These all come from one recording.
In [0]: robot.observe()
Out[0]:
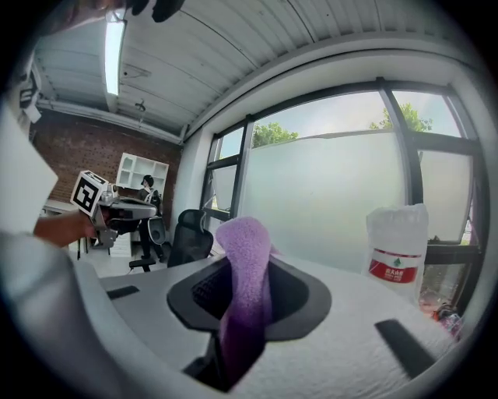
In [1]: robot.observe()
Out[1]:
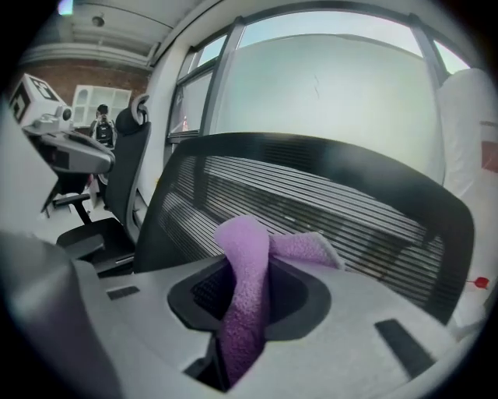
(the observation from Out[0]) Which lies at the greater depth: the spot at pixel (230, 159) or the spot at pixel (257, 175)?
The spot at pixel (230, 159).
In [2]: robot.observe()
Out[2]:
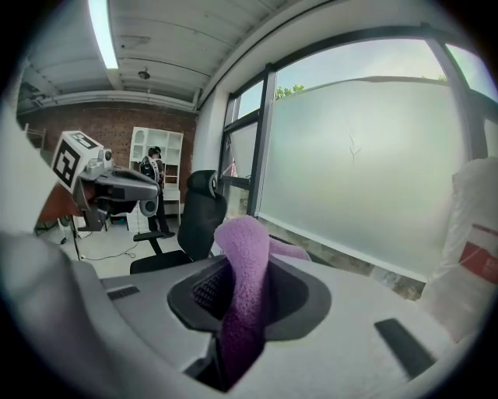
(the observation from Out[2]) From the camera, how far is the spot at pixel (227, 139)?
~1.81 m.
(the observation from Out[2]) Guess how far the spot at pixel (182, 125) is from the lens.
~2.22 m.
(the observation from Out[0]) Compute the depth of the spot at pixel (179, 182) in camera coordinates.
~2.36 m.
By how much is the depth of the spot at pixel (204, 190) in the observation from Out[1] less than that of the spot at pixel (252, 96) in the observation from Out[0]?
0.99 m.
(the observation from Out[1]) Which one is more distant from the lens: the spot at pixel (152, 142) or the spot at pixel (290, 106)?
The spot at pixel (152, 142).
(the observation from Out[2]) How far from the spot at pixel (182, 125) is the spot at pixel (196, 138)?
~0.51 m.
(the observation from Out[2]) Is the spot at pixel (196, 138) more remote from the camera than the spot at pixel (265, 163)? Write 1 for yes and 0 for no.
1
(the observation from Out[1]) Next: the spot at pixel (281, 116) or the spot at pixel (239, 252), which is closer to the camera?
The spot at pixel (239, 252).
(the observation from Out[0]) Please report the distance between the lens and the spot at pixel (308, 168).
~1.00 m.
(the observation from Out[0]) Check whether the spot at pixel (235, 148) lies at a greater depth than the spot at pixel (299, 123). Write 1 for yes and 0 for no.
1
